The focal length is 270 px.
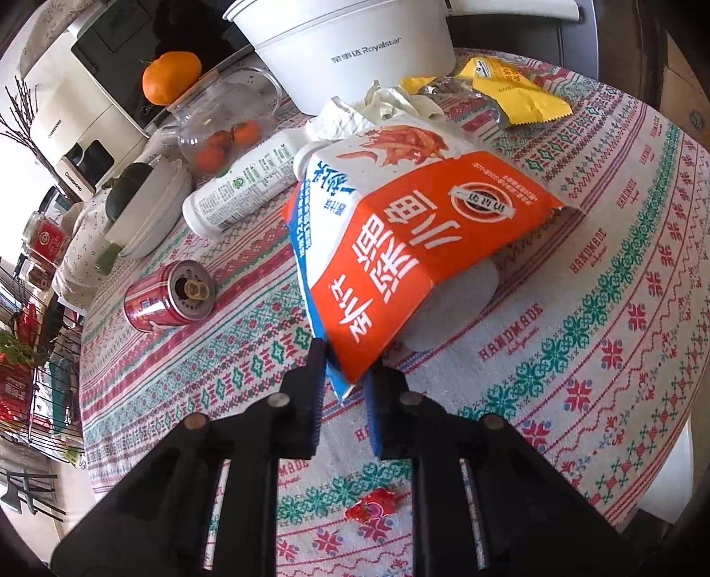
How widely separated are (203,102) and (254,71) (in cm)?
7.3

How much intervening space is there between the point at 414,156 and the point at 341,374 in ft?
0.349

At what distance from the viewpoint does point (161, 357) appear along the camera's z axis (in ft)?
0.666

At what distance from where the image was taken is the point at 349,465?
0.360 ft

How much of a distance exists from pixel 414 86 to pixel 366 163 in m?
0.137

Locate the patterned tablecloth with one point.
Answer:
(577, 355)

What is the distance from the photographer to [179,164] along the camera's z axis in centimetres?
30.9

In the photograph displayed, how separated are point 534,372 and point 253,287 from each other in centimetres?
18.4

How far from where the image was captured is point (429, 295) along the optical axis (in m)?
0.085

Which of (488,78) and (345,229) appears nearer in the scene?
(345,229)

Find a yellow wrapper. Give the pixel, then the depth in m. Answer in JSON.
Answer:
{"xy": [514, 89], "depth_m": 0.133}

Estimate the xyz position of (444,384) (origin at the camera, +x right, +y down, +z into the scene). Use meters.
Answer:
(0.047, 0.048, 0.114)

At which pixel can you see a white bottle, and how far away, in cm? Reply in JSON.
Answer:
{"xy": [242, 187], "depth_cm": 21.3}

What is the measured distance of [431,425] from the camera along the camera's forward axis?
6.5 centimetres

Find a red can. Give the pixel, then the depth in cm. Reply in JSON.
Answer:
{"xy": [168, 297], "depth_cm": 16.4}

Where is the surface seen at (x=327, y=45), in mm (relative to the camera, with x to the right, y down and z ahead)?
(-14, -201, 170)

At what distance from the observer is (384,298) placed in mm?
97

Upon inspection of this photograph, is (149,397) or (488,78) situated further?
(149,397)

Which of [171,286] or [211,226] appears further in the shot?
[211,226]

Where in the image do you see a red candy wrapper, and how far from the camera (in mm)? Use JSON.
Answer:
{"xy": [372, 510], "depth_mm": 93}

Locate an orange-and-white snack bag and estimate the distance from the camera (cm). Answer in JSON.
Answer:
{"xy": [399, 231], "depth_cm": 9.7}

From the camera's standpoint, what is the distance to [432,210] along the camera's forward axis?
0.323 ft

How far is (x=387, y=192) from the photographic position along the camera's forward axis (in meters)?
0.111
